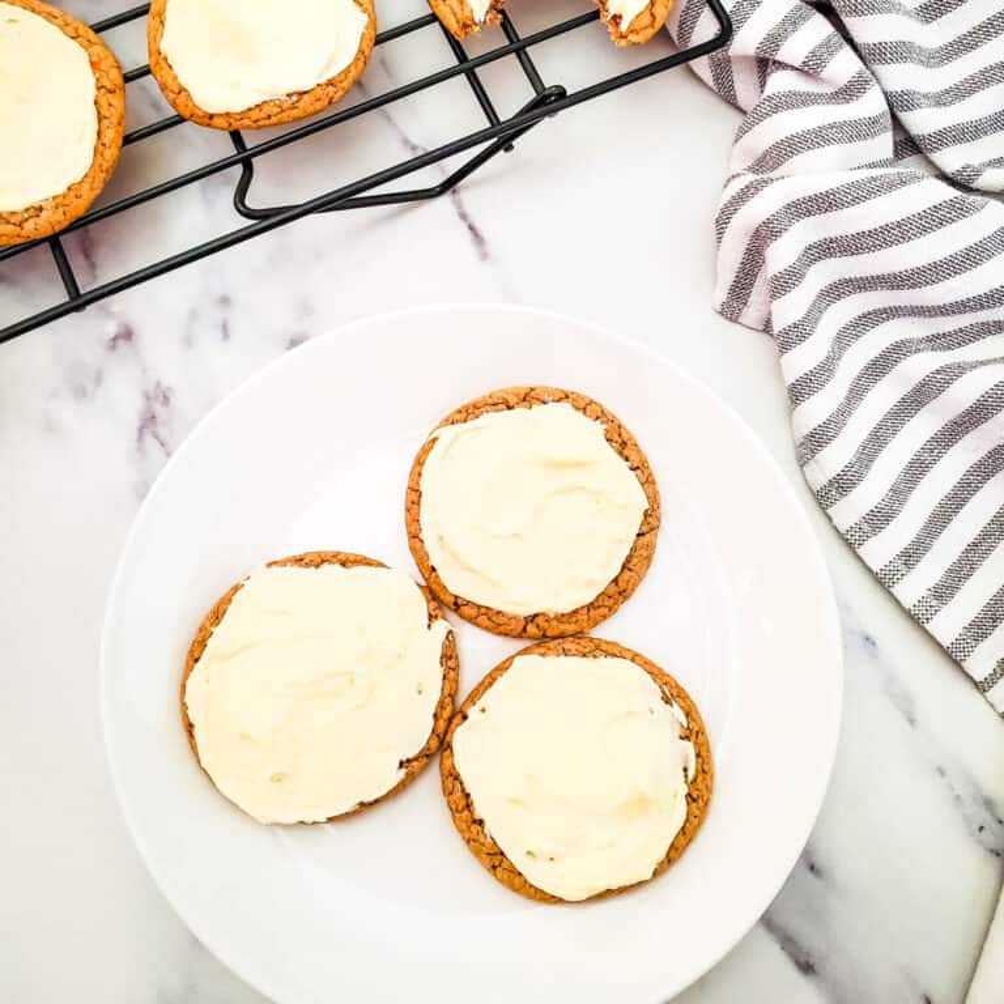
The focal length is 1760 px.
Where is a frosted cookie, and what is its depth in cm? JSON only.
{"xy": [318, 688], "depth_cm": 48.1}
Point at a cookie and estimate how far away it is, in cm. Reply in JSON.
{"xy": [442, 669], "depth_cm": 49.3}
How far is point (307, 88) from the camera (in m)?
0.493
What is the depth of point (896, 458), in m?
0.518
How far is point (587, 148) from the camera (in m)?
0.545
